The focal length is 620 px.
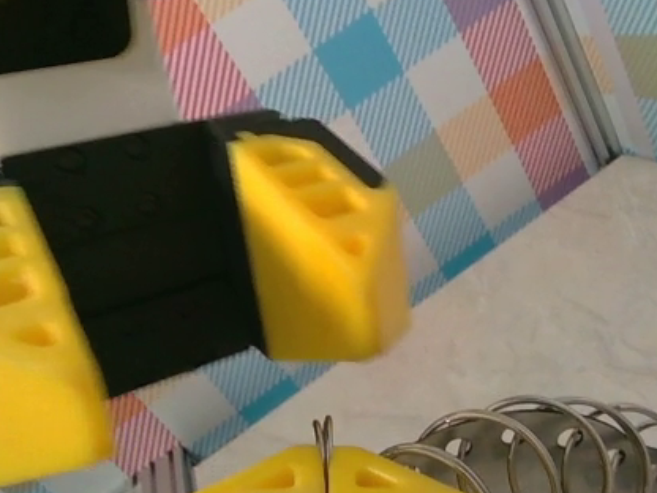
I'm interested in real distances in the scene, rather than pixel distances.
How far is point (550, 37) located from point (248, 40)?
1.299 ft

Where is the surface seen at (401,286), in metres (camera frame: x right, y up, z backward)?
(0.014, -0.008, -0.122)

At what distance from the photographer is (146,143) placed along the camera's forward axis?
6.16 inches

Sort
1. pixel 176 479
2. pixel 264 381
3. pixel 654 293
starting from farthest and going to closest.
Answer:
pixel 264 381, pixel 176 479, pixel 654 293

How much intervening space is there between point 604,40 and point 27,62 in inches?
30.83

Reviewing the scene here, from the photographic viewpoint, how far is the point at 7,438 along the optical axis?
0.293 ft

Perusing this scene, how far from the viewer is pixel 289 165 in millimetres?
145

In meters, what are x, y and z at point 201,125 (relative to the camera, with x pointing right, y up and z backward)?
(-0.033, 0.032, -0.163)

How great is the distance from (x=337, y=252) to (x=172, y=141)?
0.068 meters

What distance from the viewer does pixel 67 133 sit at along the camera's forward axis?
0.499 feet

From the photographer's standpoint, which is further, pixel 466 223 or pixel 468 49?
pixel 466 223

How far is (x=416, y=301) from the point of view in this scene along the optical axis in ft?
2.930

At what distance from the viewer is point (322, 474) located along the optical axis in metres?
0.081

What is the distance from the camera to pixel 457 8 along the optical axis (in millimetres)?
783

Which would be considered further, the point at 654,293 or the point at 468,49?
the point at 468,49

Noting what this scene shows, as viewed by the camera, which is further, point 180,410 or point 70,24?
point 180,410

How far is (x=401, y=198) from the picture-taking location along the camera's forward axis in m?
0.839

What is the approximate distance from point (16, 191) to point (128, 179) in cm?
3.0

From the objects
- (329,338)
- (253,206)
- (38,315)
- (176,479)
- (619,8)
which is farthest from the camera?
(176,479)

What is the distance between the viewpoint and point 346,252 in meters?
0.115

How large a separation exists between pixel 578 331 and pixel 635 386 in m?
0.096

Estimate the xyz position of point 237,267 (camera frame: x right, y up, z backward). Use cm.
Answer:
(-2.5, -0.6, -16.9)

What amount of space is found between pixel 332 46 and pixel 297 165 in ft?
2.122
